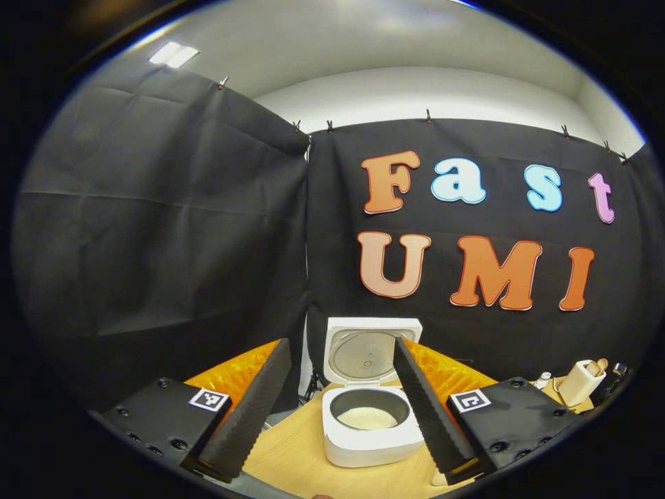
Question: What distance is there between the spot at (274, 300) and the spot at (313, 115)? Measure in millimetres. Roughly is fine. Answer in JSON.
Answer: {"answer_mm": 1250}

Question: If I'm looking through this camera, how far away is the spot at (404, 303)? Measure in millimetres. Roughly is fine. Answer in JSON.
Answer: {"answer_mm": 886}

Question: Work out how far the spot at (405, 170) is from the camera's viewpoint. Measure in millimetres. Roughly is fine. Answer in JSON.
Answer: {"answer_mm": 906}

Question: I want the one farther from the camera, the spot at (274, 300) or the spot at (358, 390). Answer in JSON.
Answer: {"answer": "spot at (274, 300)"}

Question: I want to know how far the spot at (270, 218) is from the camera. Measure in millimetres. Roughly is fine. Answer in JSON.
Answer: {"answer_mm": 910}

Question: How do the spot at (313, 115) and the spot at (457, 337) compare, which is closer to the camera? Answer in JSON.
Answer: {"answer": "spot at (457, 337)"}

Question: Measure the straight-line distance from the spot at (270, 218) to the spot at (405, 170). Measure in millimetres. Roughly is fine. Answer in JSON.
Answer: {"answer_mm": 646}

